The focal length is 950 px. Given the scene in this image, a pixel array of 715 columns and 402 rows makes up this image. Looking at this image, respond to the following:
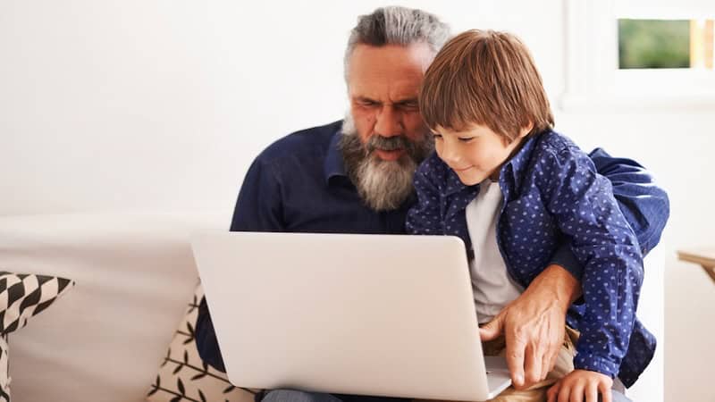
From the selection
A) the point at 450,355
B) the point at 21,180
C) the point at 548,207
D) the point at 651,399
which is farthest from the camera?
the point at 21,180

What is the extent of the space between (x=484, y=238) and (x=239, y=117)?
1.07 meters

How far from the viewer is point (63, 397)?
213 centimetres

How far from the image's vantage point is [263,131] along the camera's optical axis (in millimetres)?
2572

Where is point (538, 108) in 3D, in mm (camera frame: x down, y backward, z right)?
(-155, -1601, 304)

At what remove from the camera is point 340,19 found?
2.59m

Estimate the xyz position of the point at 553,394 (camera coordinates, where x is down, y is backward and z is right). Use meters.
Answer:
(0.31, -1.50, 0.31)

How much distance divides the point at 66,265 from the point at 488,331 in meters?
1.09

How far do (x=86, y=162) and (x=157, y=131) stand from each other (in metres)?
0.20

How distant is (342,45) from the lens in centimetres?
259

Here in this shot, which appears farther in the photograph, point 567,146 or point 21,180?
point 21,180

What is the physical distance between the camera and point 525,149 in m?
1.62

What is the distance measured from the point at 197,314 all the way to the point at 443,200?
2.34 ft

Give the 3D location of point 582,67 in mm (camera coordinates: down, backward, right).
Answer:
(-392, -2799, 660)

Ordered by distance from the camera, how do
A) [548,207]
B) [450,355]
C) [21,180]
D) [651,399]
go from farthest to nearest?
[21,180]
[651,399]
[548,207]
[450,355]

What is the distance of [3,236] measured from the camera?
7.09 feet

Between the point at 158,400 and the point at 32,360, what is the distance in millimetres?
304

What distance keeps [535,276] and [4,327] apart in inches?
42.6

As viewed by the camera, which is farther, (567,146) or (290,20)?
(290,20)

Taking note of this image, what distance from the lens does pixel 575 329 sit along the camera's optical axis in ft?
5.59

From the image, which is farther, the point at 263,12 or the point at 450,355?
the point at 263,12

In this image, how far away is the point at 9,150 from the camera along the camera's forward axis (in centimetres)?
243

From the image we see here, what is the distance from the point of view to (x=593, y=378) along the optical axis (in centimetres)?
147
